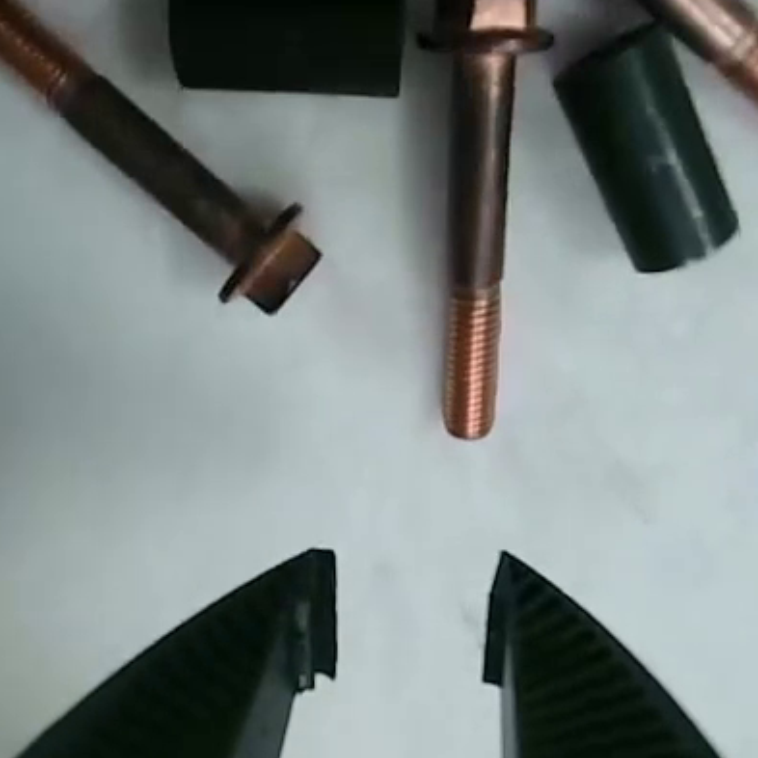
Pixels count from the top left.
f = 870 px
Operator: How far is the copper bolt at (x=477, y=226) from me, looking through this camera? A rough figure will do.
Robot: 14 cm
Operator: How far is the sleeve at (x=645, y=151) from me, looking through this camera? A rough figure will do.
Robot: 14 cm
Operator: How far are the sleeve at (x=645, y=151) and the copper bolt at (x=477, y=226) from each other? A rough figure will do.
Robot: 3 cm
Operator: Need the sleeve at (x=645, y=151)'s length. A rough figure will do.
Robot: 4 cm
